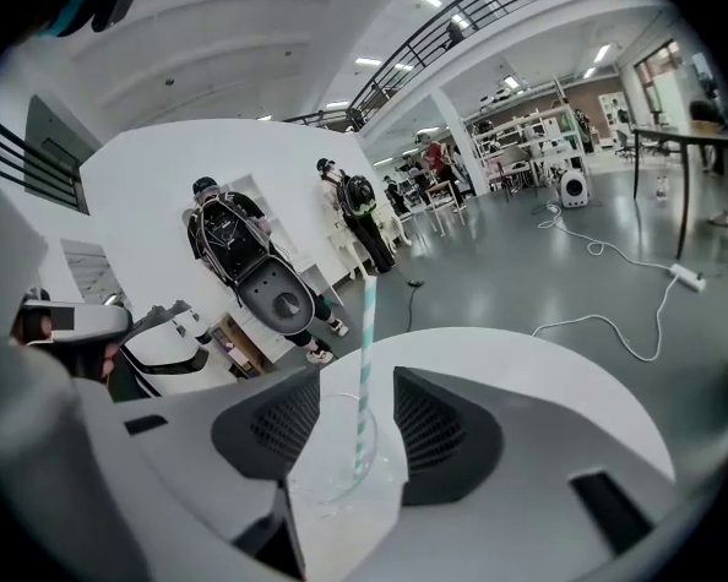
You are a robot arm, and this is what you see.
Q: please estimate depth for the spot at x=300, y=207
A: About 2.41 m.
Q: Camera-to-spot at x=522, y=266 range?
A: About 1.24 m.
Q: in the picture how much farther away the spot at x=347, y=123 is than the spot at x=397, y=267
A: About 2.21 m.
